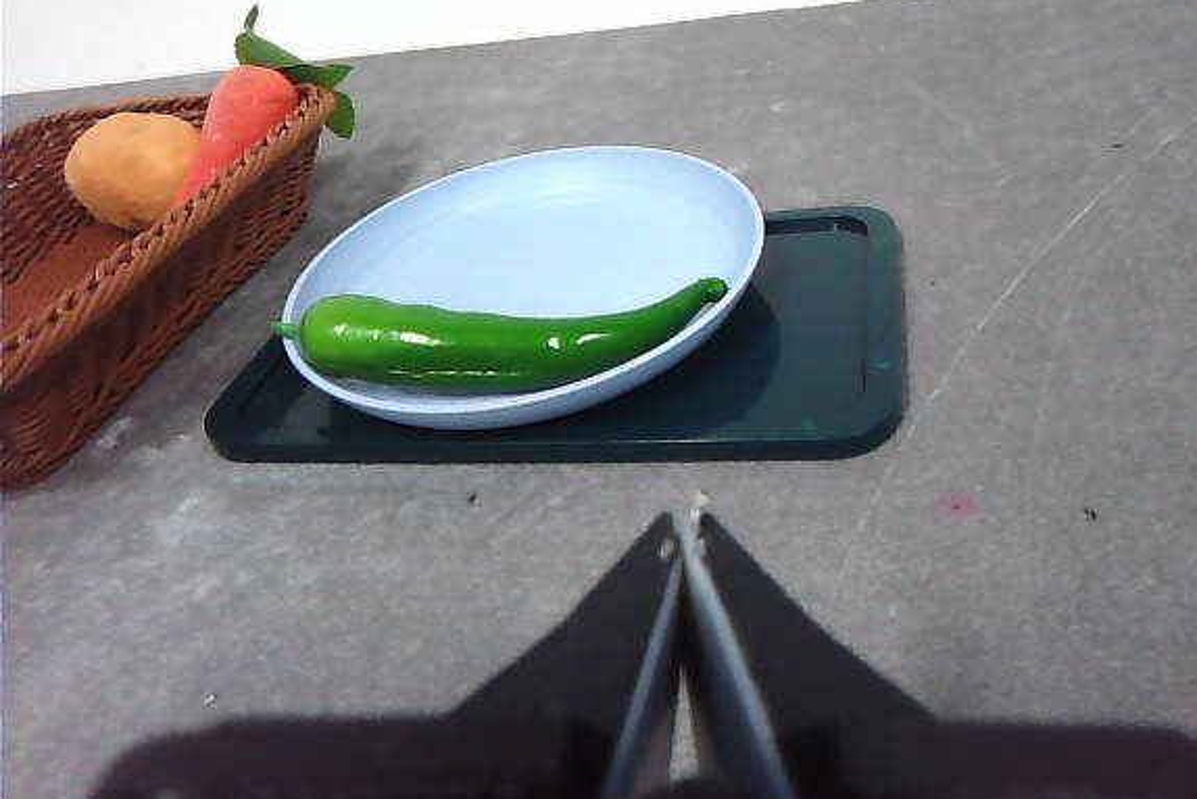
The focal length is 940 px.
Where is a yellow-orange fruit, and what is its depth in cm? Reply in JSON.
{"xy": [130, 167], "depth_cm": 48.0}
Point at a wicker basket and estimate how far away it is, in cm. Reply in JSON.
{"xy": [84, 316], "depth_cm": 34.3}
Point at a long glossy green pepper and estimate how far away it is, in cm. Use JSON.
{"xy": [491, 339], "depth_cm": 34.2}
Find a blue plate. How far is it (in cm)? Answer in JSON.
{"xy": [541, 213], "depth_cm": 46.2}
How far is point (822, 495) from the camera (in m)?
0.30
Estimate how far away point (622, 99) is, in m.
0.61
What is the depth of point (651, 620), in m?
0.10
